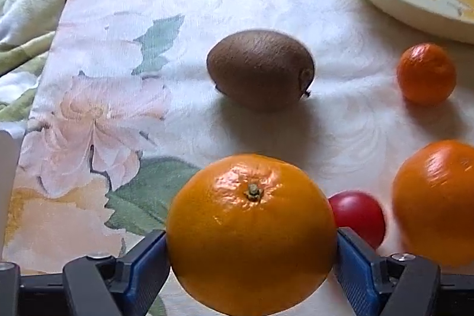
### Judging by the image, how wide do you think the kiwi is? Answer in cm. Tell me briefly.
I'd say 6.0 cm.

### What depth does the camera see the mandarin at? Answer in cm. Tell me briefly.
Depth: 23.7 cm.

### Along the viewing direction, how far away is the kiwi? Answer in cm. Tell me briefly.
The depth is 23.0 cm.

